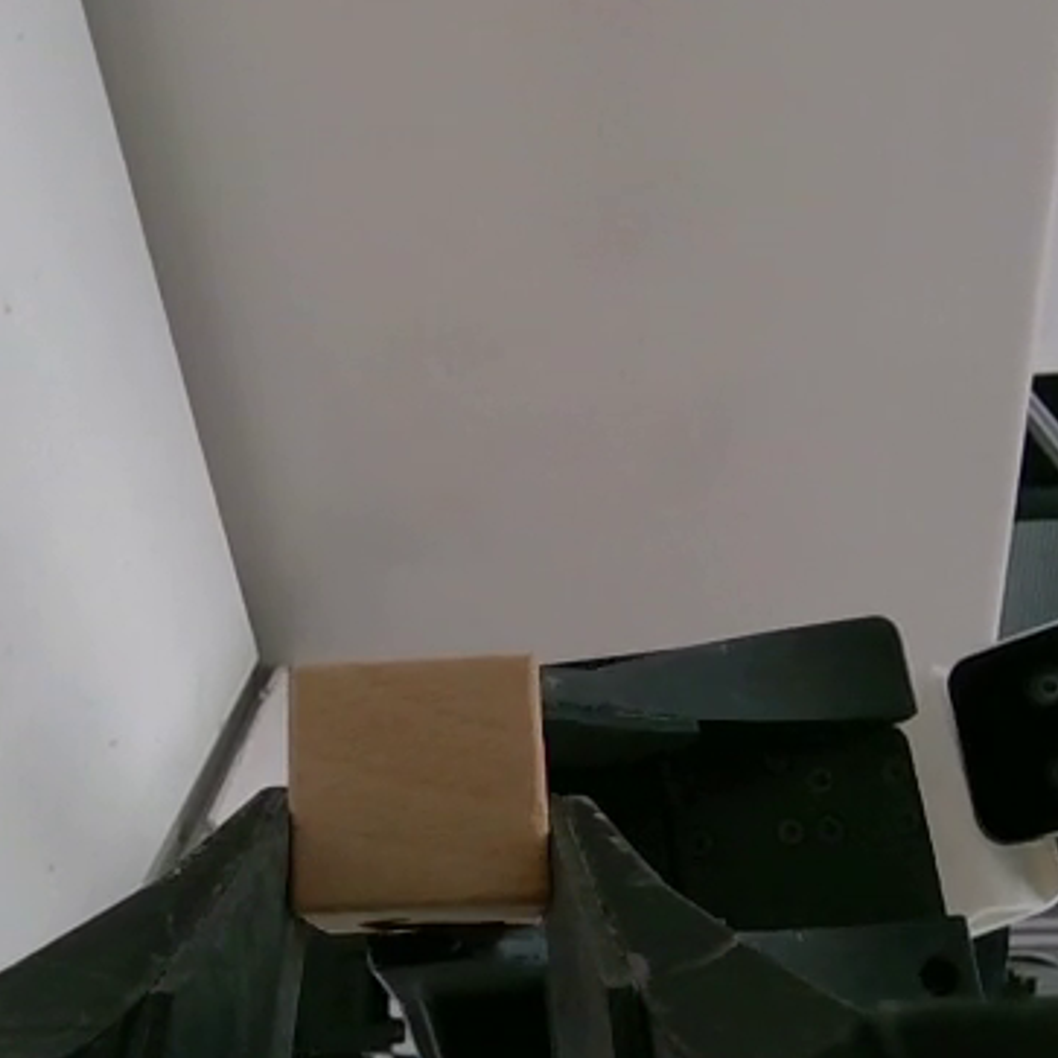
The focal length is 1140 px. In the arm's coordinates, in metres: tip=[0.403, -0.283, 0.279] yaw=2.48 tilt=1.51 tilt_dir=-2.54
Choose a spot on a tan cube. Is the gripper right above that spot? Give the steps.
Tan cube: at (415, 762)
Spot straight below the gripper: left of the image
Gap right in the image ≈ -0.018 m (measured in the arm's xy plane; from this camera angle, the point appears right of the landing spot)
Gap up in the image ≈ 0.001 m
Image right, in the arm's axes = (cos(yaw), sin(yaw)) = (cos(2.48), sin(2.48)) = (-0.789, 0.614)
Image up, in the arm's axes = (-sin(yaw), cos(yaw)) = (-0.614, -0.789)
Move = gap right * image right + gap up * image up = -0.018 * (-0.789, 0.614) + 0.001 * (-0.614, -0.789) = (0.014, -0.012) m
Target = tip + move = (0.403, -0.283) + (0.014, -0.012) = (0.417, -0.295) m
Length of the move = sqrt(0.014^2 + (-0.012)^2) = 0.018 m
Lined up (within 0.02 m)? 0.018 < 0.02, so yes
